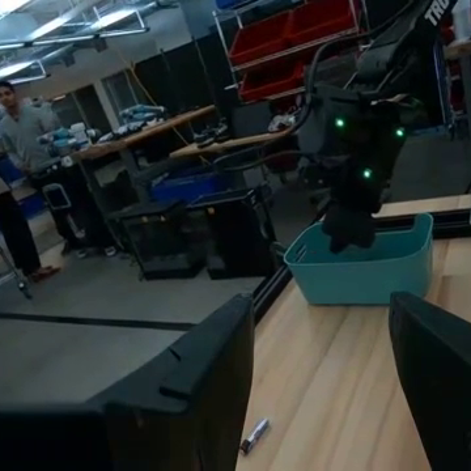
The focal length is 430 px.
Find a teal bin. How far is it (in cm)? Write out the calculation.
Position in the image: (355, 276)
Edge pixels: (291, 268), (431, 257)
Span in the image = √((431 − 291)² + (268 − 257)²) = 140 px
Physical span ≈ 18.6 cm
Depth = focal length × physical span ÷ span in the image = 430 × 18.6 ÷ 140 = 57.1 cm
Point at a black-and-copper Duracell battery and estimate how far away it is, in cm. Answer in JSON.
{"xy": [262, 427], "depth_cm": 43.9}
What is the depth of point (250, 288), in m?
2.55
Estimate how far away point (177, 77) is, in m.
4.27
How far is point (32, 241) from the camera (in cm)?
368.1
